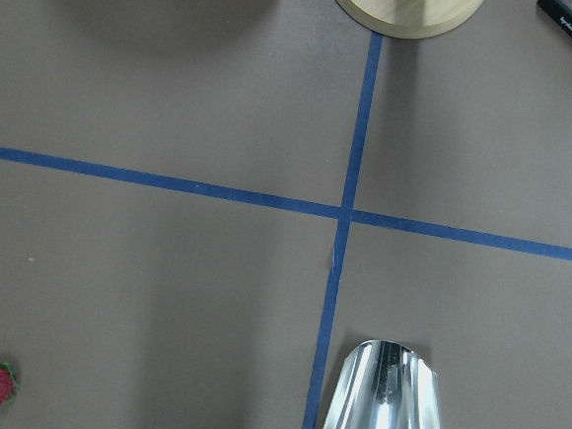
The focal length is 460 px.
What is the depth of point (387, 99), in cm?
38.4
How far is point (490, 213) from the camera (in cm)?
37.6
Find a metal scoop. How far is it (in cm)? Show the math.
Location: (387, 389)
Opposite edges: (336, 386), (436, 386)
Apparent span = 436 - 336 = 100 px
True span ≈ 7.7 cm
Depth = focal length * true span / apparent span = 460 * 7.7 / 100 = 35.4 cm
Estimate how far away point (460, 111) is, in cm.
38.4
